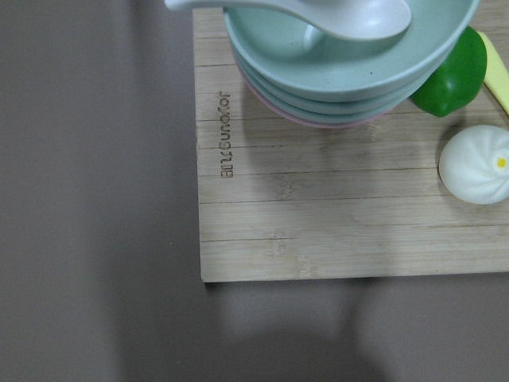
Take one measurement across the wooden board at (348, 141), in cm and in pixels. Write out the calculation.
Real span ≈ 20.4 cm
Opposite edges: (197, 145), (449, 139)
Span in pixels = √((449 - 197)² + (145 - 139)²) = 252 px
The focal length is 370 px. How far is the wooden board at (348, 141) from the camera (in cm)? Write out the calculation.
Depth = focal length · real span / span in pixels = 370 · 20.4 / 252 = 30.0 cm
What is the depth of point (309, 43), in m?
0.247
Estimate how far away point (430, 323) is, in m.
0.308
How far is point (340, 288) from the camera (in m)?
0.310
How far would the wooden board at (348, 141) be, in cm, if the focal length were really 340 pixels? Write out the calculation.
Depth = focal length · real span / span in pixels = 340 · 20.4 / 252 = 27.5 cm
